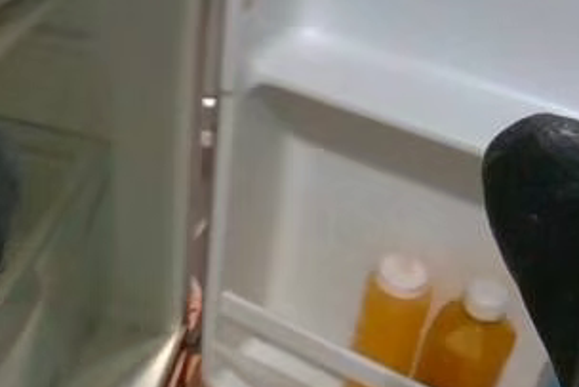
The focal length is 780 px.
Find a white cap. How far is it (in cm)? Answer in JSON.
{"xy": [402, 279], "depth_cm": 58.1}
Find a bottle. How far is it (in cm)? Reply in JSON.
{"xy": [471, 338], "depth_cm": 54.8}
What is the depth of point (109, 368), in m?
0.79
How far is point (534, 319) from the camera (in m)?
0.09
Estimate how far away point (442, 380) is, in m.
0.57
